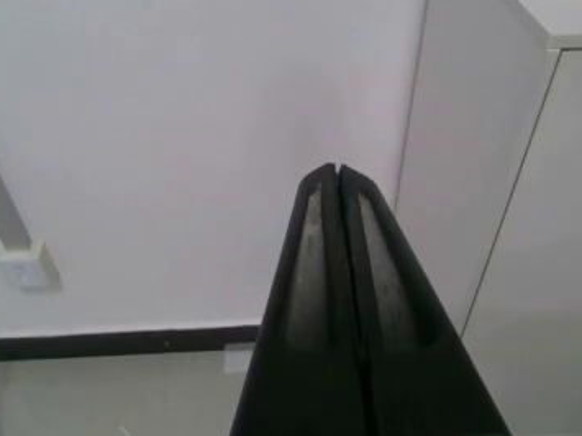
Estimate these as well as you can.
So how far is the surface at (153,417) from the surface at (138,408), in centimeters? Roughly 3.0 cm in a straight line.
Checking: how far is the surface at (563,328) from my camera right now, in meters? Roughly 0.532 m.
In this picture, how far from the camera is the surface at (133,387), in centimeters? Looks like 93.2 cm.
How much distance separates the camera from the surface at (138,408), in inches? Depth: 35.8 in.
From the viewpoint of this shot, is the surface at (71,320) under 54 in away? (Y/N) Y.
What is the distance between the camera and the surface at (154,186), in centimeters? It's about 71.4 cm away.
